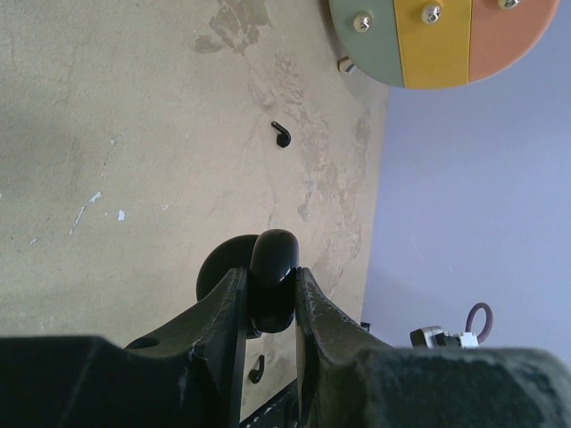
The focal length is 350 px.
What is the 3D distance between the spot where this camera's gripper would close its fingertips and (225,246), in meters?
0.030

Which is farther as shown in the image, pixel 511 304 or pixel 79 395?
pixel 511 304

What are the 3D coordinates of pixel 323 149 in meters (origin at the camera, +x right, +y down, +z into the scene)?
(0.048, -0.097, 0.497)

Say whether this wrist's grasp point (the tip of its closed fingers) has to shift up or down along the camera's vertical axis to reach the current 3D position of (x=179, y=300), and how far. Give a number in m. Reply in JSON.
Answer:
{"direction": "down", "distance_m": 0.044}

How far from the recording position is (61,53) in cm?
18.6

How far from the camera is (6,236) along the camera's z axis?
17.5 cm

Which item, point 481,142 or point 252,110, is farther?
point 481,142

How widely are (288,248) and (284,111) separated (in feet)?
0.922

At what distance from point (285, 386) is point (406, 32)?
48.7 cm

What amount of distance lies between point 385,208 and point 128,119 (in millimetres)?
649

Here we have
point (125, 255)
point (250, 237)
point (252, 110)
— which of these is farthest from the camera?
point (252, 110)

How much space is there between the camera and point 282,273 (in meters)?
0.139

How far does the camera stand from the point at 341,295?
25.25 inches

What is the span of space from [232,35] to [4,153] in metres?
0.206

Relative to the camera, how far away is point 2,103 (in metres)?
0.167

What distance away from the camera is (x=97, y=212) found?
215 millimetres

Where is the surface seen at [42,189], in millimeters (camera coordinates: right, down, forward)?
(-135, -15, 186)

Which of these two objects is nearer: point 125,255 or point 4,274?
point 4,274

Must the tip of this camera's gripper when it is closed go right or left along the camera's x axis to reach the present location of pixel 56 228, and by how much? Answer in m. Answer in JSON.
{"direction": "left", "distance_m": 0.125}

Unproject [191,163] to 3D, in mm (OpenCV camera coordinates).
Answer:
(-80, -43, 280)

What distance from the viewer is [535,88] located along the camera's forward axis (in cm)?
65.8

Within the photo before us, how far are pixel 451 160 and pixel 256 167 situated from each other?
0.527m

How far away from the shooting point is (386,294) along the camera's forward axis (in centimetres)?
77.9

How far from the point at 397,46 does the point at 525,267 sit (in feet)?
1.630

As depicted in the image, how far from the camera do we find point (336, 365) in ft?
0.137

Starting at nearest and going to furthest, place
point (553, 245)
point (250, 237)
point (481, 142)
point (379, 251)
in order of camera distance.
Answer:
1. point (250, 237)
2. point (553, 245)
3. point (481, 142)
4. point (379, 251)

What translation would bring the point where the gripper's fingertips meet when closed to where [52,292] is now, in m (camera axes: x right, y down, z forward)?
(-0.129, 0.019, 0.049)
